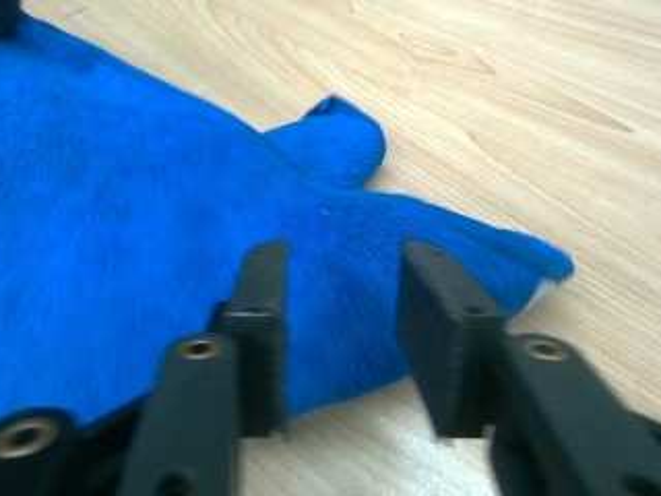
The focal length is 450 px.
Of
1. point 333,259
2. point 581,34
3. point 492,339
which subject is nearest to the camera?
point 492,339

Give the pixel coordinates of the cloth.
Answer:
[106,238]

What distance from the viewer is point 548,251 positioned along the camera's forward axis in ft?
0.512

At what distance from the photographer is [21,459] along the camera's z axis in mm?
50

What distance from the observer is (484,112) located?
0.229 metres

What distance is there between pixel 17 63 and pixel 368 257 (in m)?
0.165

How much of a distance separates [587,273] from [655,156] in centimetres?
7.9

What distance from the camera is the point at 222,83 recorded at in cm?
24.6

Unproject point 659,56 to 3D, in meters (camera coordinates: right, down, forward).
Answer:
(0.178, -0.104, 0.252)

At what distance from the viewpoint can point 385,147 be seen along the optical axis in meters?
0.208

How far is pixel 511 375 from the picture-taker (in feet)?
0.214

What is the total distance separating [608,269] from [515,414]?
0.139m

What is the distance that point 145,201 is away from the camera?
0.169m

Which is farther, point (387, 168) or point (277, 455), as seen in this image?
point (387, 168)

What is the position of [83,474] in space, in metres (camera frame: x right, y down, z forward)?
(-0.031, 0.028, 0.054)

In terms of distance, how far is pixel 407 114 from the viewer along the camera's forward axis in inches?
8.98

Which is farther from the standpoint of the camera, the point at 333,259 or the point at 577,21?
the point at 577,21

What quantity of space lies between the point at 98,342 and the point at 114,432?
0.080 meters
